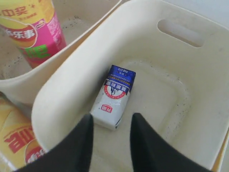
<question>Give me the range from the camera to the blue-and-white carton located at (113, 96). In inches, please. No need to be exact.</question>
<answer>11</answer>
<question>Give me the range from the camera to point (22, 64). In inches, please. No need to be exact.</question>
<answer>14</answer>
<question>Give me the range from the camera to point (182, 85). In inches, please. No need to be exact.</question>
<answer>13</answer>
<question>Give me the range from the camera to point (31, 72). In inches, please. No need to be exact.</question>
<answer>8</answer>
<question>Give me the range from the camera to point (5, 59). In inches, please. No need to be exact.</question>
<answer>14</answer>
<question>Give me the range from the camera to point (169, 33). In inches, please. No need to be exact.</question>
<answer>12</answer>
